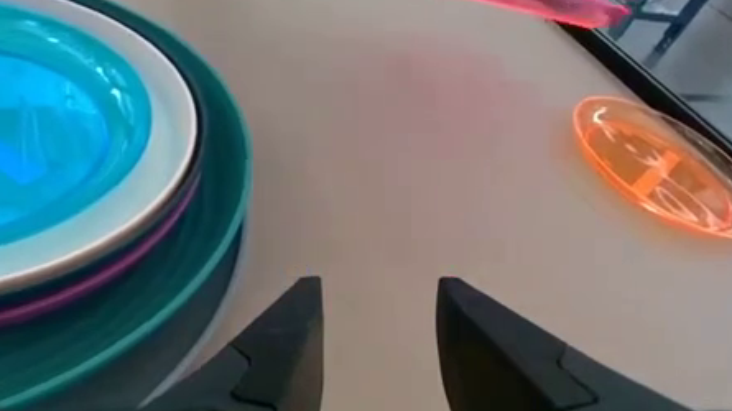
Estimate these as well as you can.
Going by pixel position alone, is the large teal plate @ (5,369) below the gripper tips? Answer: yes
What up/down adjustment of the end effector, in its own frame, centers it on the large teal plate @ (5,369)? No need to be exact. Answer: down: 0.04 meters
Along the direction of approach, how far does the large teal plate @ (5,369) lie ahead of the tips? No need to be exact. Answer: 0.04 meters
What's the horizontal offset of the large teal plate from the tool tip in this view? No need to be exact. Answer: left: 0.11 meters
